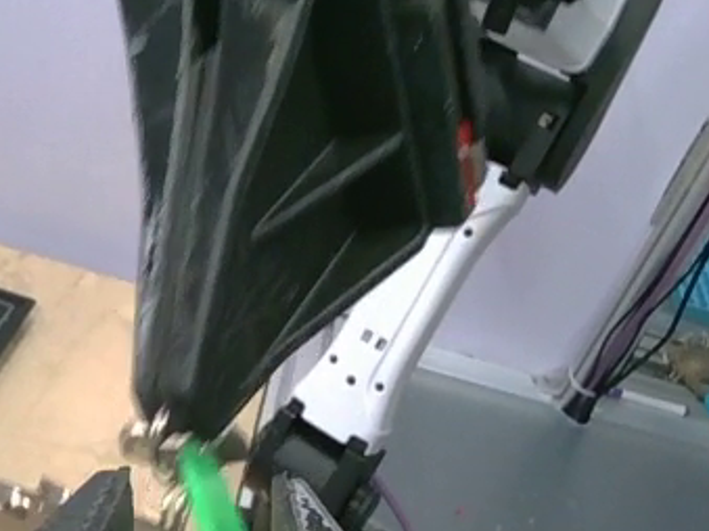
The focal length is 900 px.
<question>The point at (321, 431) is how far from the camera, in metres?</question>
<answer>0.579 m</answer>
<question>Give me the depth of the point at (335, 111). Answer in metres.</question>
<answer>0.193 m</answer>
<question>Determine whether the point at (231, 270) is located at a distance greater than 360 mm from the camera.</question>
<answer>No</answer>
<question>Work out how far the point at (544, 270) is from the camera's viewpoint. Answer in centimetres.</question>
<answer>85.3 cm</answer>
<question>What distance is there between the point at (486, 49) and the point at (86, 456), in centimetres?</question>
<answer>42.5 cm</answer>
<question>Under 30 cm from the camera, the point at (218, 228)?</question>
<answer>Yes</answer>
